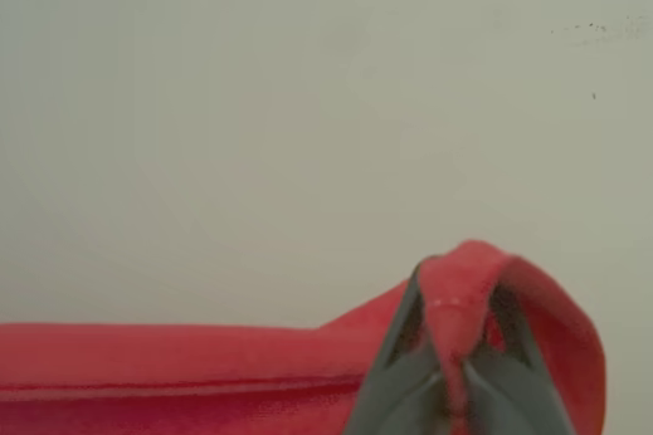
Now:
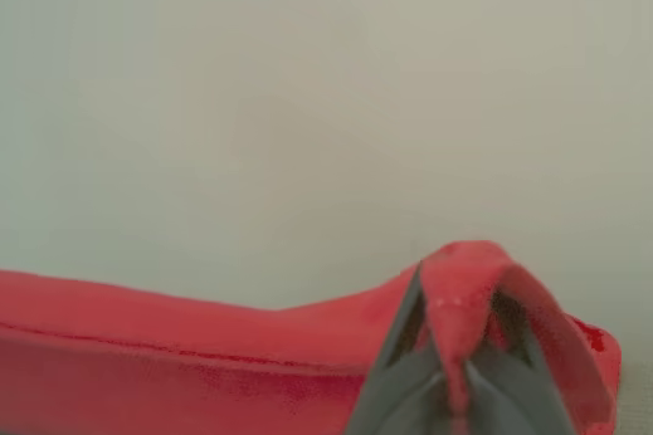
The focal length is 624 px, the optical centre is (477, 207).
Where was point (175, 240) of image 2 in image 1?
out of view
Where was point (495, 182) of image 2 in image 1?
out of view
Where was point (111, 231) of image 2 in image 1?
out of view
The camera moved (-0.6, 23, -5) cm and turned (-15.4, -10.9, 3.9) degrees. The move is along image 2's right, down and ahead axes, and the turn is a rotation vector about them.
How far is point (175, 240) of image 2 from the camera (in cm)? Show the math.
Match in image 1: out of view, so can't triangulate
Estimated depth ≈ 51.4 cm
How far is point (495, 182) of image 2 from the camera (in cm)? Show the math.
Match in image 1: out of view, so can't triangulate
Estimated depth ≈ 45.1 cm
